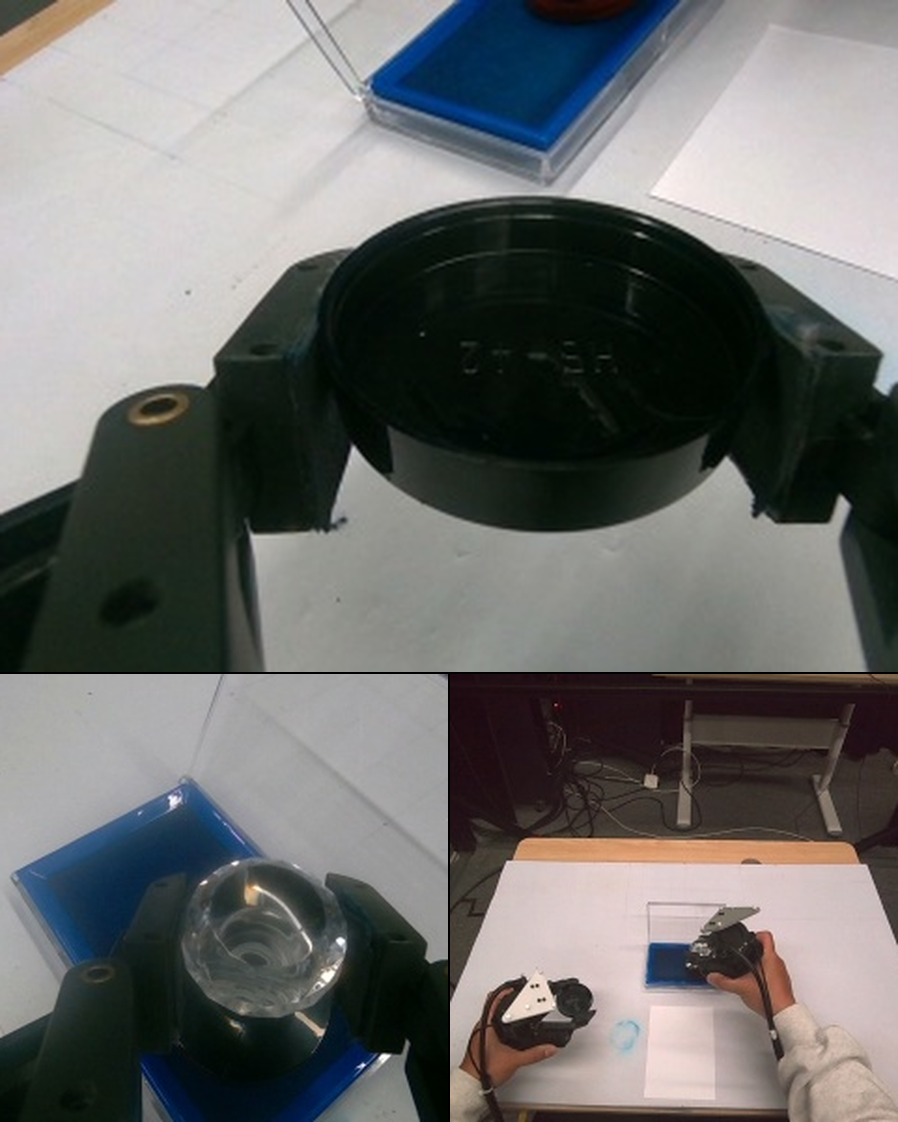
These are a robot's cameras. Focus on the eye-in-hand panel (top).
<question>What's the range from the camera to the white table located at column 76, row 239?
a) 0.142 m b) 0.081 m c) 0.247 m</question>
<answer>c</answer>
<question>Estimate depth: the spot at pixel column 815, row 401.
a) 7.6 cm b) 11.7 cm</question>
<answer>a</answer>
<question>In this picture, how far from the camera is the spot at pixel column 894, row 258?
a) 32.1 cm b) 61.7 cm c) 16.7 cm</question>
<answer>c</answer>
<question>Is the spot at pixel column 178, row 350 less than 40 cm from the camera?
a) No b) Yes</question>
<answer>b</answer>
